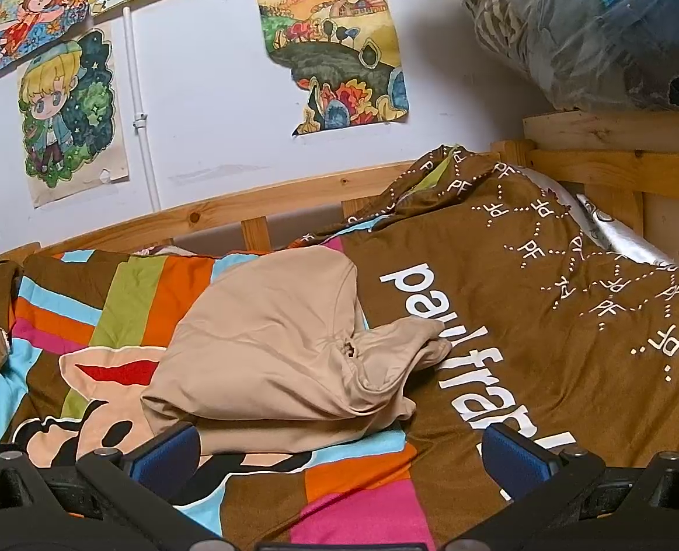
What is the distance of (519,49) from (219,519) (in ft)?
2.379

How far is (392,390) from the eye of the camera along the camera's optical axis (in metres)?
0.327

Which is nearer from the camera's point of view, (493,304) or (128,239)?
(493,304)

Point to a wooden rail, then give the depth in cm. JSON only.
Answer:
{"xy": [243, 205], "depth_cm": 79.4}

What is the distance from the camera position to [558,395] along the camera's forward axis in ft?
1.064

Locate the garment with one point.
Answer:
(278,351)

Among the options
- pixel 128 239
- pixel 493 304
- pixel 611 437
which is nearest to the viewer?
pixel 611 437

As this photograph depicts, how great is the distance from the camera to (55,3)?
0.692 meters

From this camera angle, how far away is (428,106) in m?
0.840

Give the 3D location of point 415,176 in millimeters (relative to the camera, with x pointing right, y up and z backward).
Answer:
(134, 177, -762)

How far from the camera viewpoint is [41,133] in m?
0.777

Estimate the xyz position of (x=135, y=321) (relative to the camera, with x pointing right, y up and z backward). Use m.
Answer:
(-0.316, -0.065, -0.623)

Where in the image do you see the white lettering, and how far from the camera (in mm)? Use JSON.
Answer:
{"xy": [469, 373], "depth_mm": 406}

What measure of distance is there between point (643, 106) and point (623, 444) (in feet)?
1.362

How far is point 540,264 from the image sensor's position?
0.511m

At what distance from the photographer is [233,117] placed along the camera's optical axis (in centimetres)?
82.0

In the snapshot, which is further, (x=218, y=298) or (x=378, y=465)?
(x=218, y=298)

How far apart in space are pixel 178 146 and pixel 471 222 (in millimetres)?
586

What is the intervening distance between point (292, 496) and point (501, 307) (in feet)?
1.068

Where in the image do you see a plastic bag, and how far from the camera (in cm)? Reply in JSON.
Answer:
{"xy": [646, 18], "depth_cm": 33.3}

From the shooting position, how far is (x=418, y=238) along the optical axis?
2.173 feet
